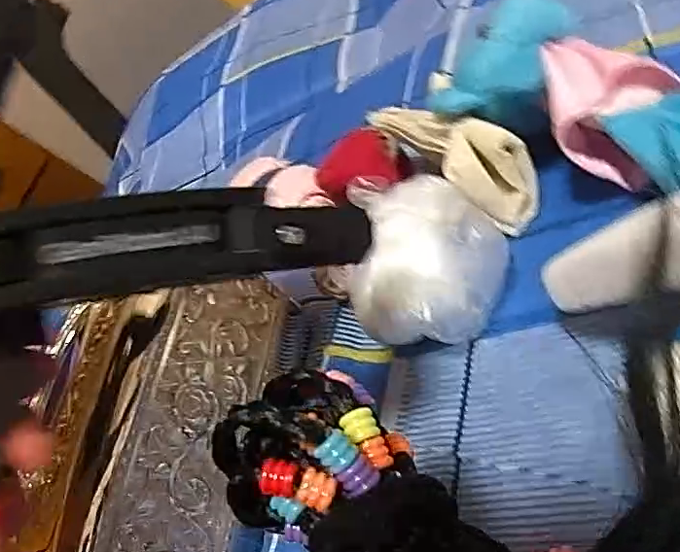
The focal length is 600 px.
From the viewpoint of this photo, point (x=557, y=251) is 24.0 centimetres away.
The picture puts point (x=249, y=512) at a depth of 13.3 centimetres.
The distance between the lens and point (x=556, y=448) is 18.5 centimetres.
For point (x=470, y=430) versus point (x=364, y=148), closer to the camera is point (x=470, y=430).
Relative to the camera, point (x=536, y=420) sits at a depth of 19.9 centimetres.
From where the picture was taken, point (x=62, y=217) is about 11.4 centimetres away.
